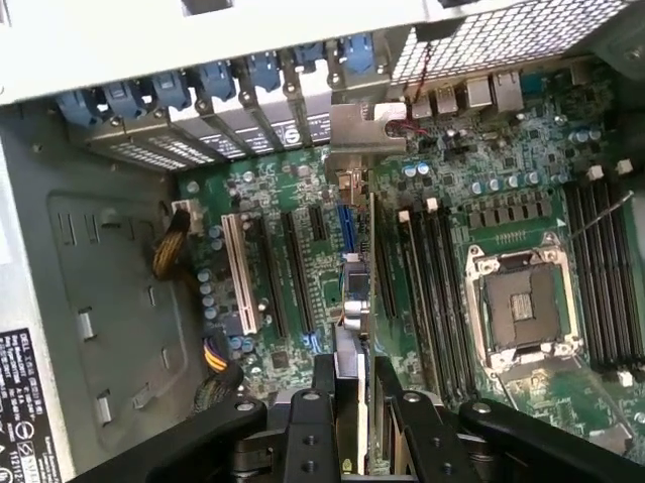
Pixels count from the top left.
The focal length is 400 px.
Where along the depth axis is the processor socket near (524, 300), counting from the camera?
=> It's roughly 0.287 m from the lens.
Tell me the distance between the camera and the blue clips near (218, 80).
=> I'd estimate 0.166 m.
Work out how far the main board near (505, 180) is from the camera's viewpoint.
=> Close to 0.284 m.
Checking: how far is the point at (323, 399) from my camera right now?
=> Looks like 0.105 m.
What's the camera depth reading for the point at (83, 346)?
=> I'd estimate 0.168 m.
the depth at the point at (531, 326)?
=> The depth is 0.287 m.
